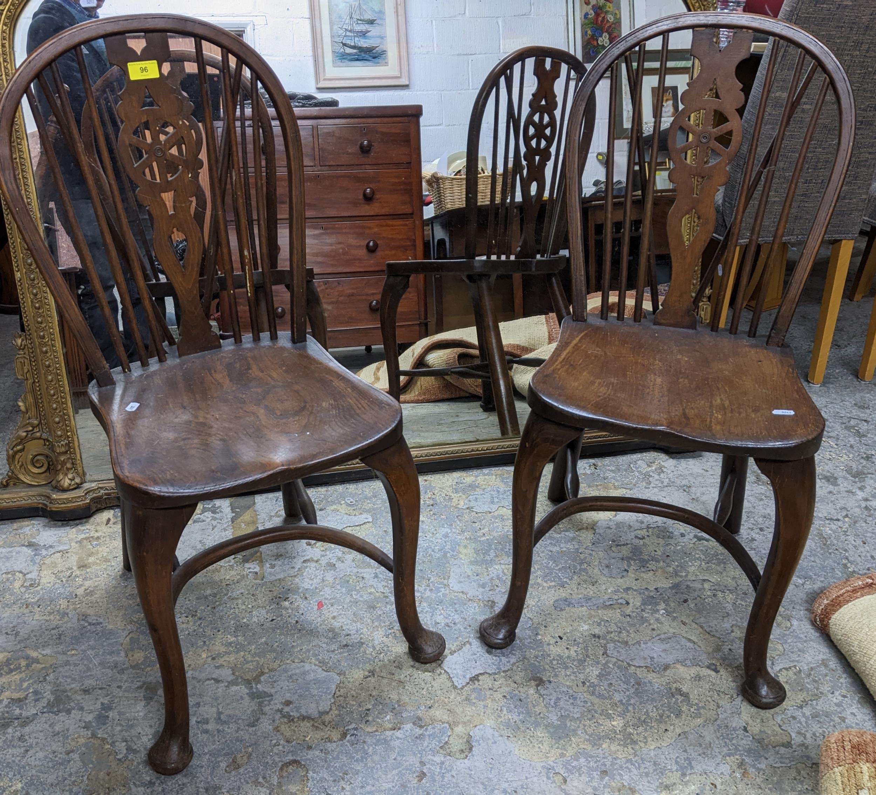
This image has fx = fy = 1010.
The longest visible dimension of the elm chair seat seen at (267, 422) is 1.3 ft.
